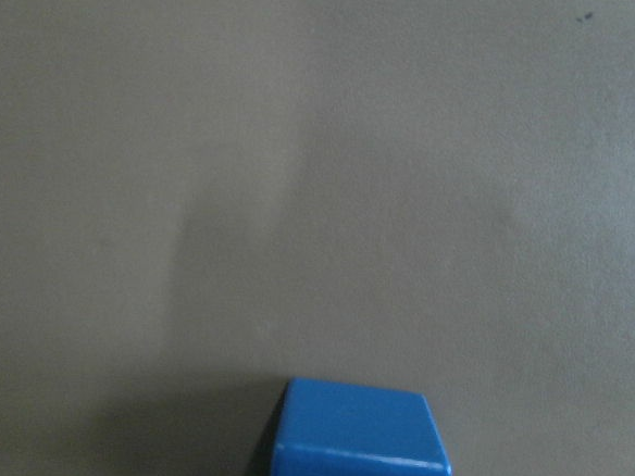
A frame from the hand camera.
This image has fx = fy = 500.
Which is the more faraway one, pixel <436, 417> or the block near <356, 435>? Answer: It would be pixel <436, 417>.
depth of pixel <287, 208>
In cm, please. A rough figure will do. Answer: Estimated at 18 centimeters.
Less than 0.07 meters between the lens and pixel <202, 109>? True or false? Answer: false
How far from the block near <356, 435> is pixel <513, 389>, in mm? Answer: Roughly 70 millimeters.
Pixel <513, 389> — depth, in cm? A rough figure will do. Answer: Roughly 19 centimeters.
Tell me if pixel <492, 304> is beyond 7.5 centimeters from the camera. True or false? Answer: true
